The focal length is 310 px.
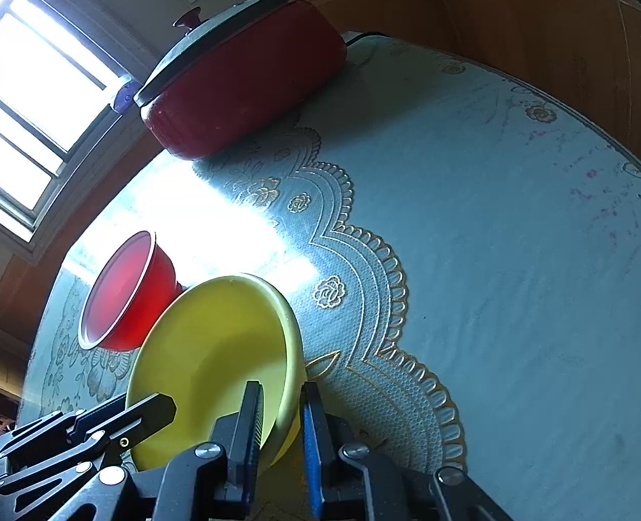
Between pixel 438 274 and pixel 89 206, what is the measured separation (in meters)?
1.654

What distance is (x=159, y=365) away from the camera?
0.523 ft

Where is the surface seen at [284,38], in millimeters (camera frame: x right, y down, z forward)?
(-31, -266, 300)

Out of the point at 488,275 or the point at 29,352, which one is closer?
the point at 488,275

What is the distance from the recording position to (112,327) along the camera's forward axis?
175 mm

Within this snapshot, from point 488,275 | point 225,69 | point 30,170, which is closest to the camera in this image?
point 488,275

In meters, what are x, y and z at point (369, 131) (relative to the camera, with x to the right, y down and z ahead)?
(0.046, -0.116, 0.261)

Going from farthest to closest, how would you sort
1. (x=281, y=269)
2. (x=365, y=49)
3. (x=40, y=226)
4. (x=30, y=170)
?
(x=40, y=226), (x=30, y=170), (x=365, y=49), (x=281, y=269)

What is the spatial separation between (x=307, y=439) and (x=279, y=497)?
74 millimetres

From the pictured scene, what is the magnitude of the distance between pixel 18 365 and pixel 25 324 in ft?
1.146

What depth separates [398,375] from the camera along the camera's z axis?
0.133 m

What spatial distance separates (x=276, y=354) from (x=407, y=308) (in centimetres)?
7.2

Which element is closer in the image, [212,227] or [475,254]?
[475,254]

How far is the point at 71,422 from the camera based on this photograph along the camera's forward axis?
122mm

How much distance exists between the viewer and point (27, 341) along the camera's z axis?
5.594 feet

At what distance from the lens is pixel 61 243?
131.8 centimetres

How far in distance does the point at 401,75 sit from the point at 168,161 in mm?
457

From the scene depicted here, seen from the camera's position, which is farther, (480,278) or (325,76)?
(325,76)

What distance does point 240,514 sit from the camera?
5.4cm

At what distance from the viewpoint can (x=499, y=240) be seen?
0.147m

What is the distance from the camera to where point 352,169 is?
239 millimetres

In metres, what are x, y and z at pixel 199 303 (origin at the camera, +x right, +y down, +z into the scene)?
(-0.068, 0.024, 0.166)

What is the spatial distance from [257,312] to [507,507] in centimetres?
15.1
